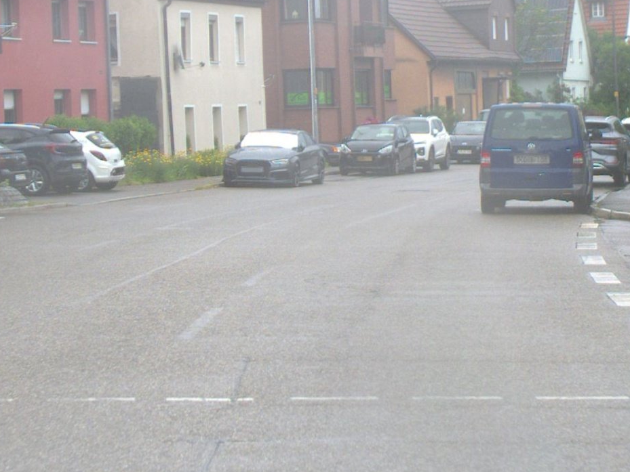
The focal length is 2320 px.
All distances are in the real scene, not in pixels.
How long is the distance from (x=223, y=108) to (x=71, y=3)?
10951mm

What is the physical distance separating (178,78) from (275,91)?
26.8 ft

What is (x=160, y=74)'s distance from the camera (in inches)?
2631

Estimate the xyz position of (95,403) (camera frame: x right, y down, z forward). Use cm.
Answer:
(-125, 95, 1325)

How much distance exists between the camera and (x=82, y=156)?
5044 centimetres

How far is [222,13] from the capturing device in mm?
70055

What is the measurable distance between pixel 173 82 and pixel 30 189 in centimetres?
2507

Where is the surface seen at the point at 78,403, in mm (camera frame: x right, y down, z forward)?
(-1339, 939, 13127)

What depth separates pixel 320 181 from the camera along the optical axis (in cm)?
5881

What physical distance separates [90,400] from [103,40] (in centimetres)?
4897

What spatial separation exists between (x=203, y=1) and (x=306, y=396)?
55.3 metres

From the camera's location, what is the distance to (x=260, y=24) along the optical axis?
73.4 meters

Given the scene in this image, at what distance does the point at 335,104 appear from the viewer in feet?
237

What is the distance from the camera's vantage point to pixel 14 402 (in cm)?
1326

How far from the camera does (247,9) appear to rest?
71895 millimetres

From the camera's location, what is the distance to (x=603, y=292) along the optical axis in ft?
74.9

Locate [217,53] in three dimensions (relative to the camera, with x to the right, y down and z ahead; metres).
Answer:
(-2.93, -5.45, 69.42)
